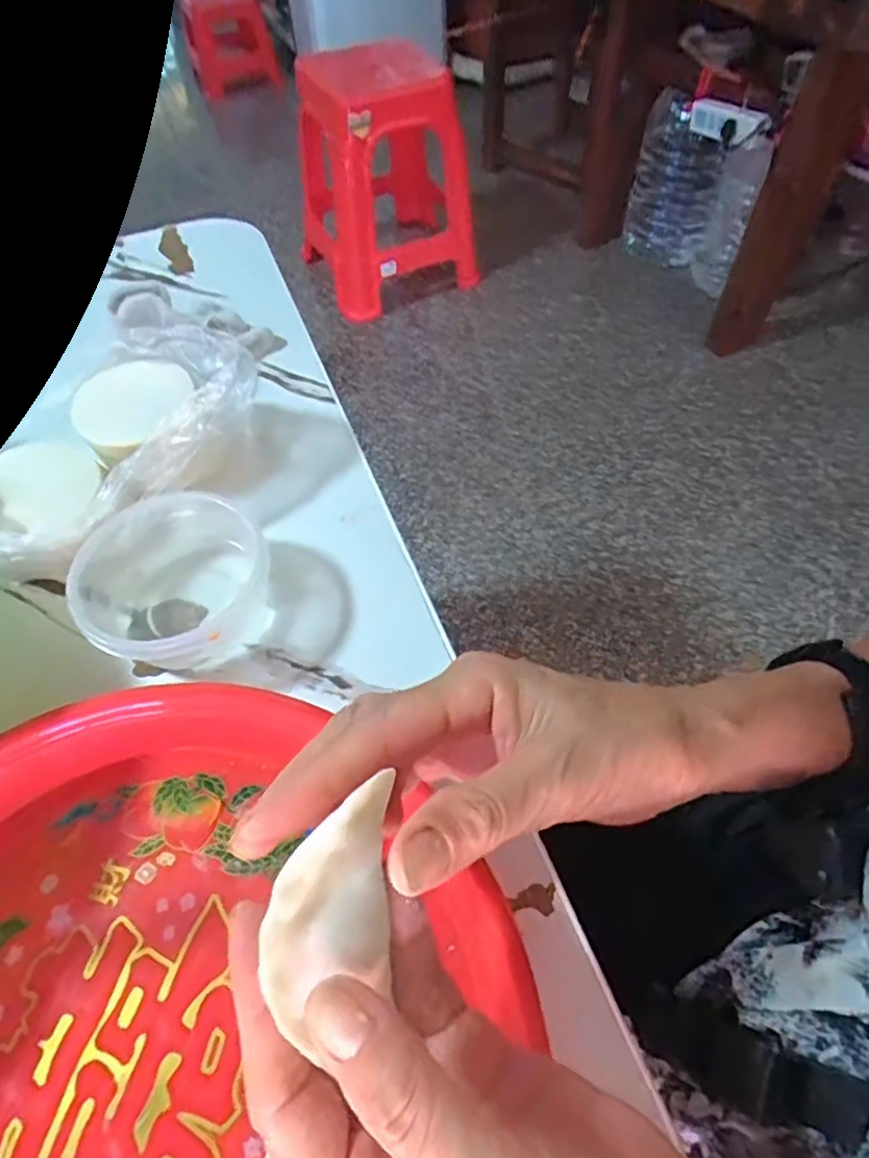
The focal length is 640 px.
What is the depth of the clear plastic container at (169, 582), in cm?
35.8
